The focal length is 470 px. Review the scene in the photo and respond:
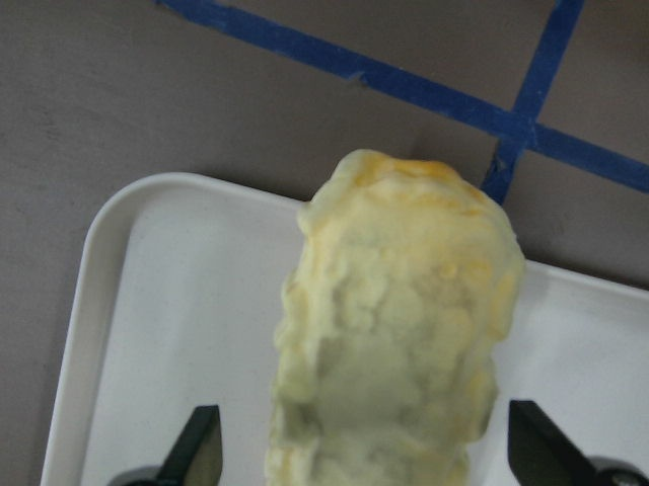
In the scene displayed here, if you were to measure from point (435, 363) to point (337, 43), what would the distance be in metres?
0.11

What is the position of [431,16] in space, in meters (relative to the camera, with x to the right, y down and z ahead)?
(0.037, -0.080, 0.166)

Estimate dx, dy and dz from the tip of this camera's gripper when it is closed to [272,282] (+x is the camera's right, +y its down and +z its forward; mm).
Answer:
(-32, -43, 18)

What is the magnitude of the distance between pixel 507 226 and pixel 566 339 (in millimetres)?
69

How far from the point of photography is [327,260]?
0.433 ft

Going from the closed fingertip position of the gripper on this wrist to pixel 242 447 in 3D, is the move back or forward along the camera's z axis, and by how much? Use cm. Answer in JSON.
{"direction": "forward", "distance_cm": 2.7}

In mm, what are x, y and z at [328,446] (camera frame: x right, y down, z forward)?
(0, 62, 143)

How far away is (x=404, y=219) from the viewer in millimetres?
129

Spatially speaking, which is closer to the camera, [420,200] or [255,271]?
[420,200]

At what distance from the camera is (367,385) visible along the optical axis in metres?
0.14

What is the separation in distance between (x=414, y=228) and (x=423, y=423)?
0.06 meters

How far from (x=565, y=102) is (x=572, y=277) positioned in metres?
0.06

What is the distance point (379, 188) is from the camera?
0.428 feet

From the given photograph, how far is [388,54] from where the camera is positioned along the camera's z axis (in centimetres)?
16.8

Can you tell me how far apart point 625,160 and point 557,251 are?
41 mm

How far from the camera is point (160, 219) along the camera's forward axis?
17.5 cm

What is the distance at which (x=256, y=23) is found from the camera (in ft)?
0.55

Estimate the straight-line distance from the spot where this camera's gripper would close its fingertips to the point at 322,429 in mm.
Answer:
22

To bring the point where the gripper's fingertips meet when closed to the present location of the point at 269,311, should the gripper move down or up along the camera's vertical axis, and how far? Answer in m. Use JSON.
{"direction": "up", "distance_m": 0.032}

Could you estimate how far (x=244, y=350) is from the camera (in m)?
0.18

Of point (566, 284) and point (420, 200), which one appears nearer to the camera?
point (420, 200)

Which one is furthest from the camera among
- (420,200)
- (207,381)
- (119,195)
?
(207,381)

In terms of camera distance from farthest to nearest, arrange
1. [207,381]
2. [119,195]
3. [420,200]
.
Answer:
[207,381], [119,195], [420,200]

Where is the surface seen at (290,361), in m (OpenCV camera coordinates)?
(-0.011, 0.036, 0.141)

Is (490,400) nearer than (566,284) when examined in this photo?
Yes

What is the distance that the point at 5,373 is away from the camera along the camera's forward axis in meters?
0.19

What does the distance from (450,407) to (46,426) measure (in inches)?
6.32
